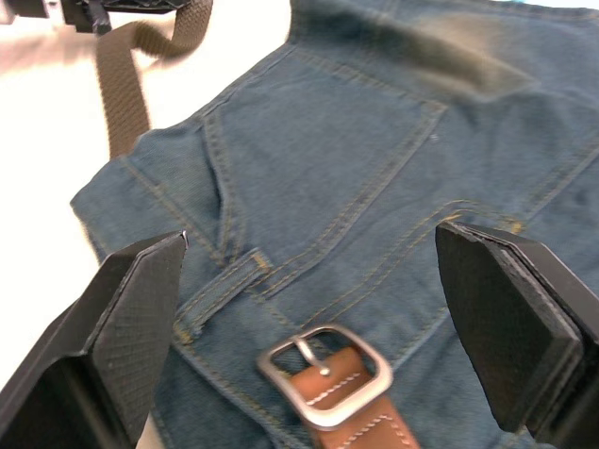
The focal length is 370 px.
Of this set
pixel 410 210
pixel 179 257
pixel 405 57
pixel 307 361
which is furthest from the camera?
pixel 405 57

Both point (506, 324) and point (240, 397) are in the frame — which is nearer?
point (506, 324)

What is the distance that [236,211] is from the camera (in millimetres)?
210

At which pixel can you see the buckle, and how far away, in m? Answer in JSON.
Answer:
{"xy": [324, 375], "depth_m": 0.151}

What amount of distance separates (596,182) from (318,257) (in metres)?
0.167

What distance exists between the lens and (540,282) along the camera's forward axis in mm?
66

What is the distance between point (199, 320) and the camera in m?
0.173

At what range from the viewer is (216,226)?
0.208 meters

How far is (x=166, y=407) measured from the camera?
0.534 ft

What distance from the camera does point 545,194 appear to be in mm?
209

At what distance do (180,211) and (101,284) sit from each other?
0.501 feet

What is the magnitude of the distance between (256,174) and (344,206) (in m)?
0.059

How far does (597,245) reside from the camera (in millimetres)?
187

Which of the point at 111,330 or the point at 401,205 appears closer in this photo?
the point at 111,330

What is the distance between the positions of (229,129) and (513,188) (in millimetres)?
185

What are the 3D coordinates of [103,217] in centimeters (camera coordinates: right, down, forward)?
(-12.2, -0.4, 22.7)

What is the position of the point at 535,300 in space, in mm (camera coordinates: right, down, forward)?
(41, 13, 63)

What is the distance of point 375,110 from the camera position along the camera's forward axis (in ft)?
0.864
